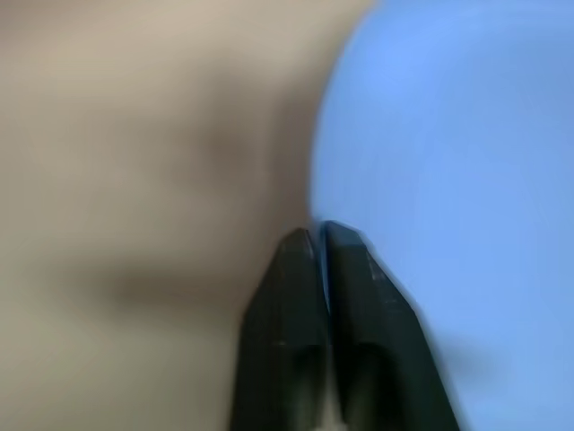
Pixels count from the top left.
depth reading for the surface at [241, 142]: 12.2 cm
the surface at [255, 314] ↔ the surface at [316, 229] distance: 3.7 cm
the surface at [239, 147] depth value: 12.1 cm
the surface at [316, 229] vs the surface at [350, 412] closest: the surface at [350, 412]
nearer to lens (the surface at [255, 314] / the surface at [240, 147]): the surface at [255, 314]
